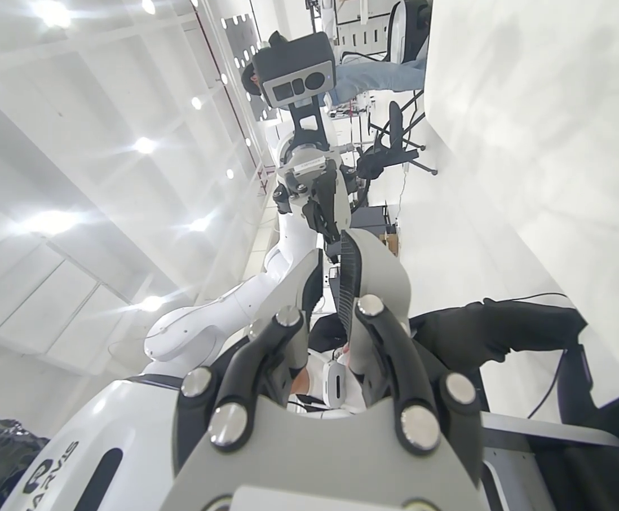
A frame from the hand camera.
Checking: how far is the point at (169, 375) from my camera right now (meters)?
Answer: Approx. 0.506 meters.
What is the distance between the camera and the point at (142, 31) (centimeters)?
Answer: Approx. 398.5 centimeters.
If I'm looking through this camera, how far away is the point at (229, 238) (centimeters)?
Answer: Approx. 533.3 centimeters.
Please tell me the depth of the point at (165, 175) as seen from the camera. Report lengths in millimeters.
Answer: Approx. 4284 millimeters.
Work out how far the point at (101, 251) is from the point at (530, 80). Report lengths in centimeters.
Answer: Approx. 478.7 centimeters.
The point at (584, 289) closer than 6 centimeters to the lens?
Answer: No.
